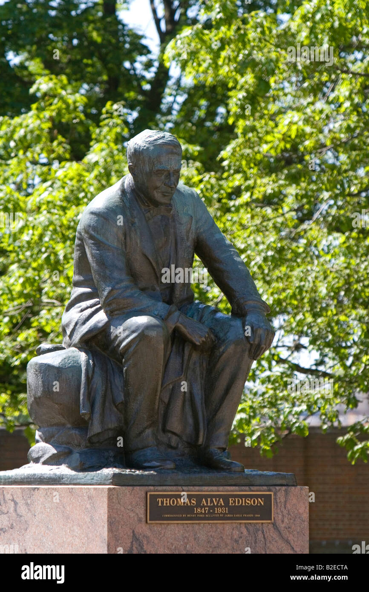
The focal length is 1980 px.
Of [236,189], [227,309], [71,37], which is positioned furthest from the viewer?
[71,37]

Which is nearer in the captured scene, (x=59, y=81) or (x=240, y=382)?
(x=240, y=382)

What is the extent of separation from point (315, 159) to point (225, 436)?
37.6 feet

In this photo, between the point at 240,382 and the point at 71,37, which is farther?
the point at 71,37

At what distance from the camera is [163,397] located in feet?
41.5

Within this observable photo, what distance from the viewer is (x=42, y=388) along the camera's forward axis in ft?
41.0

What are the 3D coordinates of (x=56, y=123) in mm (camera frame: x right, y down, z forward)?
(-1878, -2534, 28984)

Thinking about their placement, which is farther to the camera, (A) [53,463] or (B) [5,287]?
(B) [5,287]

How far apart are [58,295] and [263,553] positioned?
13530 mm

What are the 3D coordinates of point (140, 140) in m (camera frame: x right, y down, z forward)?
(-0.29, -1.02, 12.93)

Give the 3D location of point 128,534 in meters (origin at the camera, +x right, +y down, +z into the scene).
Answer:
(-0.32, 1.36, 11.28)

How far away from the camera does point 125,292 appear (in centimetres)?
1246

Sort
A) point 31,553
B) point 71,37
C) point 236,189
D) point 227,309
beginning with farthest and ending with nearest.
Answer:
point 71,37, point 236,189, point 227,309, point 31,553

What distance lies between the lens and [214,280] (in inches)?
541

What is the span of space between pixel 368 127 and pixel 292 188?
1.25 meters

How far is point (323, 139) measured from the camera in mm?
23422

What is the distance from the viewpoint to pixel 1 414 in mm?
27437

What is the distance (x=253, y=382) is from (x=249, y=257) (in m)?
1.40

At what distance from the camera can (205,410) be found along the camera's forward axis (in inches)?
504

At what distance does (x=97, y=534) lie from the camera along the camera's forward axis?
443 inches

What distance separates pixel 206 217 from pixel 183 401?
1.69 metres

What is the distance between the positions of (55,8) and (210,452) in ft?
70.2

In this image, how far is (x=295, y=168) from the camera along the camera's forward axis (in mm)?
24000
